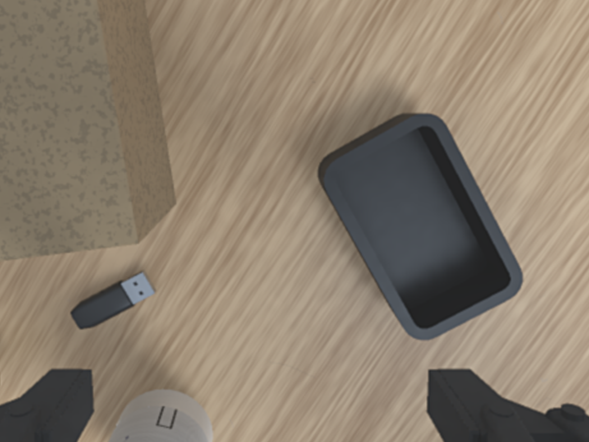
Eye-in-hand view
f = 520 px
**Question:** Between the tray near (420,224) and the spot at pixel (113,178), what's closest to the camera?
**Answer:** The spot at pixel (113,178).

**Question:** What's the distance from my viewpoint to the plug near (113,300)? In mm, please.
**Answer:** 242 mm.

**Question:** Does the spot at pixel (189,258) sit beyond the 200 mm mark from the camera? (yes/no)
**Answer:** Yes.

**Question:** How much distance separates the camera from the spot at pixel (567,152)? In mm, please.
**Answer:** 249 mm.

**Question:** Check: the spot at pixel (65,41) nearer than 250 mm to camera? (yes/no)
**Answer:** Yes.

**Question:** Does the spot at pixel (128,268) lie beyond 100 mm of the camera? (yes/no)
**Answer:** Yes.

**Question:** At what distance from the camera does the spot at pixel (21,252) appear? In mm, please.
**Answer:** 165 mm.

**Question:** Give the depth of the spot at pixel (14,61) relative to the camera. In mm, please.
**Answer:** 152 mm.

